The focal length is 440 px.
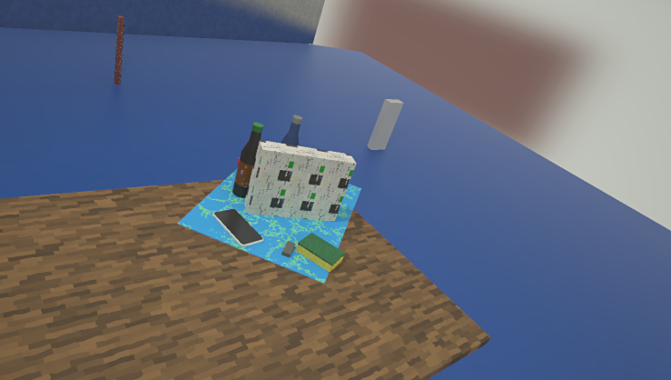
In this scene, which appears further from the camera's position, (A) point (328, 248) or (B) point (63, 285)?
(A) point (328, 248)

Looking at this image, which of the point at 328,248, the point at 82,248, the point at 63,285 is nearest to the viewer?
the point at 63,285

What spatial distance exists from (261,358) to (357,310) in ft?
0.945

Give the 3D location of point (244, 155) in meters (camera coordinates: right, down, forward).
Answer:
(-0.261, -0.098, 1.256)

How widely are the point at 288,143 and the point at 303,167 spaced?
20.1cm

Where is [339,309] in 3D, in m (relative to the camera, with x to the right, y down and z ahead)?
(0.008, 0.286, 1.043)

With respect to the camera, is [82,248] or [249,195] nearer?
[82,248]

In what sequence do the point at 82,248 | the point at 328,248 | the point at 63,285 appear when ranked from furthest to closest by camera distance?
the point at 328,248 > the point at 82,248 > the point at 63,285

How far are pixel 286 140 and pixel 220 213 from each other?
33.6cm

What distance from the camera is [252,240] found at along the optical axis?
45.24 inches

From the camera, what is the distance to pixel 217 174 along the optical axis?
2623mm

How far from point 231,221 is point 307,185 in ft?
0.779

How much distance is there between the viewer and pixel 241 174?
1.283 metres

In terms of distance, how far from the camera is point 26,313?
2.571 ft

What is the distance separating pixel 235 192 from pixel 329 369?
0.630 m

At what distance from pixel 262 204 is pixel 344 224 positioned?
0.273 metres

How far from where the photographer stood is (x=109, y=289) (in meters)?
0.885

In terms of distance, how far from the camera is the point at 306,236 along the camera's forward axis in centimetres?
120.1

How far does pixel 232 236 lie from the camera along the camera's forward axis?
1141mm

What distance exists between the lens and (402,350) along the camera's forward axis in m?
0.993

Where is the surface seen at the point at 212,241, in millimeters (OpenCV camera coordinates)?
(-316, 131, 1111)

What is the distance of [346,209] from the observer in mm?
1455
